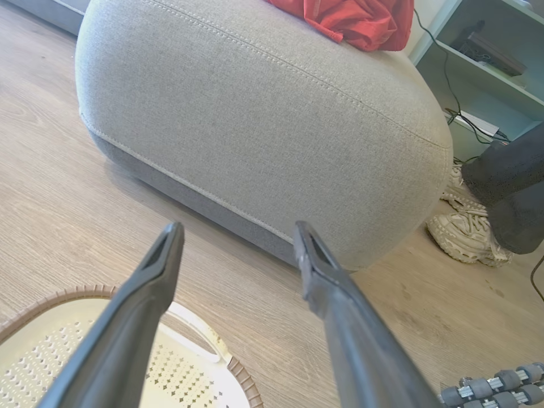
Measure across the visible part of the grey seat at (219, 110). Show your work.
Actual size ≈ 54.5 cm
Edges: (75, 57), (440, 192)
Size in the image = √((440 − 75)² + (192 − 57)²) = 389 px
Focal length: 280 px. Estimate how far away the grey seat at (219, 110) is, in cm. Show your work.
Distance = focal length × actual size / size in the image = 280 × 54.5 / 389 = 39.2 cm
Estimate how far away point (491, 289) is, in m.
0.746
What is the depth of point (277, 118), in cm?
34.5
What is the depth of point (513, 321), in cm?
68.5
